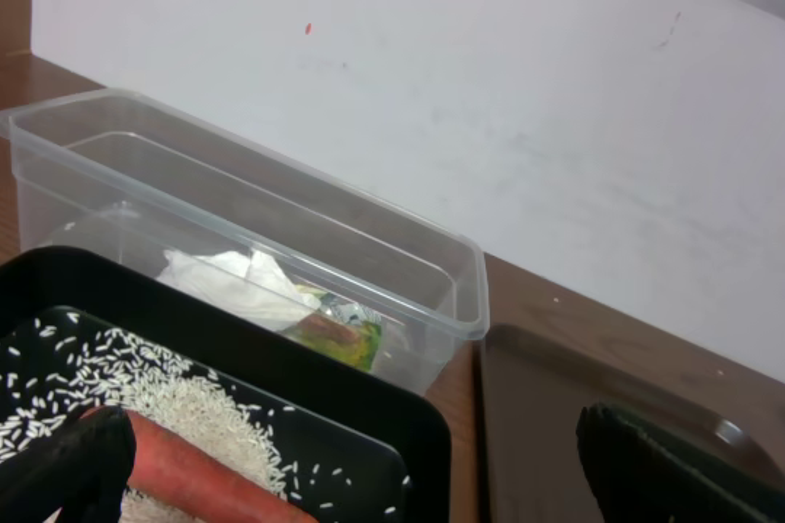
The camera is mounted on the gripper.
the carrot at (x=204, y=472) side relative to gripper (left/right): left
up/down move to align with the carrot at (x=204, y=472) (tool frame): 11.1 cm down
